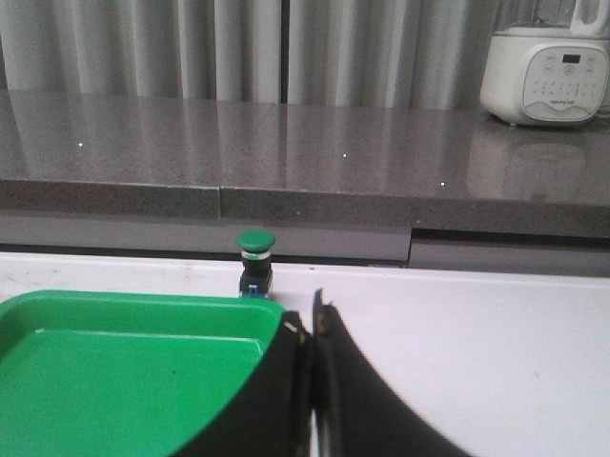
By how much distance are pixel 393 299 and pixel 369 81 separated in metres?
0.751

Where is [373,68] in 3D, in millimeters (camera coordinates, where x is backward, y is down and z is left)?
(-1117, -354, -168)

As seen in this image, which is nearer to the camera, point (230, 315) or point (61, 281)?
point (230, 315)

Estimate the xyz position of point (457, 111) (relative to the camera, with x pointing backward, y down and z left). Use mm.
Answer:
(-1075, -241, -353)

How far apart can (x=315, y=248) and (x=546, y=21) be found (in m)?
0.763

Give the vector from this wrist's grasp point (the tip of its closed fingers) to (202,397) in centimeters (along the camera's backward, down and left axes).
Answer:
(-24.6, 10.6, 8.0)

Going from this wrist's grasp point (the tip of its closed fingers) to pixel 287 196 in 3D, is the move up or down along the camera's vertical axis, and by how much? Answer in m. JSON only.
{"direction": "up", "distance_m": 0.056}

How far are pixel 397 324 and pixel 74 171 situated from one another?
41.1 cm

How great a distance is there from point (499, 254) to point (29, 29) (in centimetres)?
112.1

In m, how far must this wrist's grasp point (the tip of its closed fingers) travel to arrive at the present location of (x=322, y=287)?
0.411

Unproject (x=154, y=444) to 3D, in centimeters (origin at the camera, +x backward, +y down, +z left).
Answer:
(-32.2, 15.4, 10.0)

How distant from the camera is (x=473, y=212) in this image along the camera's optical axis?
0.533m

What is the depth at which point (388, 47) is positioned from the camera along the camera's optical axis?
1086mm

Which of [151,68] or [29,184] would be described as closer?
[29,184]

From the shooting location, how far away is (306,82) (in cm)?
111.6

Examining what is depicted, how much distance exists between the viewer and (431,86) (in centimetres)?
112.5

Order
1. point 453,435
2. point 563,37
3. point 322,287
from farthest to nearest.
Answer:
point 563,37 > point 322,287 > point 453,435

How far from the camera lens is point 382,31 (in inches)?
42.60

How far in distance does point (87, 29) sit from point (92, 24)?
1.7 centimetres

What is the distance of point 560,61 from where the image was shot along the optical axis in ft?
2.776

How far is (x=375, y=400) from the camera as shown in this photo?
7.4 cm

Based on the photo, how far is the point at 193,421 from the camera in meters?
0.341

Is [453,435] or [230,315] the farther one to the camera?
[230,315]

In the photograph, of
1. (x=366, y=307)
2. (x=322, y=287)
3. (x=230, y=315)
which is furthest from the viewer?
(x=322, y=287)

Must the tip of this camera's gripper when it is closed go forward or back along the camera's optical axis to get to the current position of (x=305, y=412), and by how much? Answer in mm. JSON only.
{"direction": "back", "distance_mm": 36}

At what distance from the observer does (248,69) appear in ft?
3.726

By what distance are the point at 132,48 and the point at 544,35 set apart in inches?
34.16
